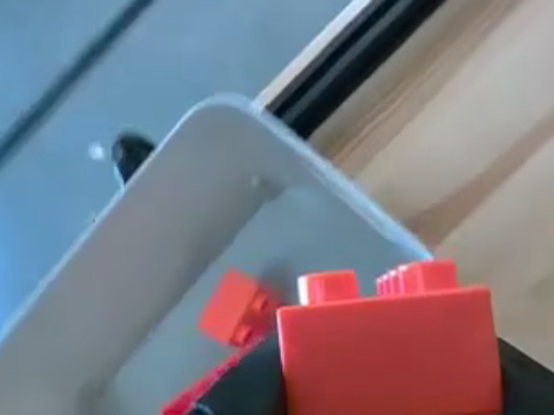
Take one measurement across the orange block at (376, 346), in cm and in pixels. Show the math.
True span ≈ 3.2 cm
Edge pixels: (281, 357), (495, 334)
Apparent span = sqrt((495 - 281)^2 + (357 - 334)^2) = 215 px
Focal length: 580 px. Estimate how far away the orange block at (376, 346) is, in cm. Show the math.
Depth = focal length * true span / apparent span = 580 * 3.2 / 215 = 8.6 cm
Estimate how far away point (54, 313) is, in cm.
26.5
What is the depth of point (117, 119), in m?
1.56
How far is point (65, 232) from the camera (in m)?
1.53
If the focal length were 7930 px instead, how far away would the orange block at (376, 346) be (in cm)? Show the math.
Depth = focal length * true span / apparent span = 7930 * 3.2 / 215 = 118.0 cm
